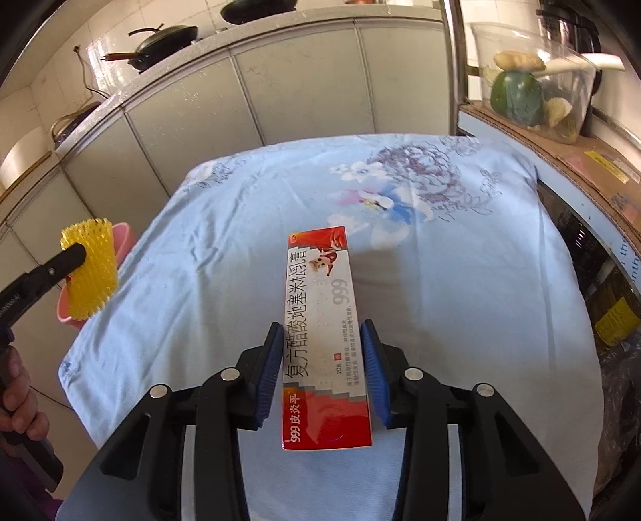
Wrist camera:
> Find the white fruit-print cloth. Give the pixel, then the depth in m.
This photo doesn't show any white fruit-print cloth.
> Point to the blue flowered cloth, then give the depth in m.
(460, 280), 0.158 m
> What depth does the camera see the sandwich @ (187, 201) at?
I don't see any sandwich in this image.
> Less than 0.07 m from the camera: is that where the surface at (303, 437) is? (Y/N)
N
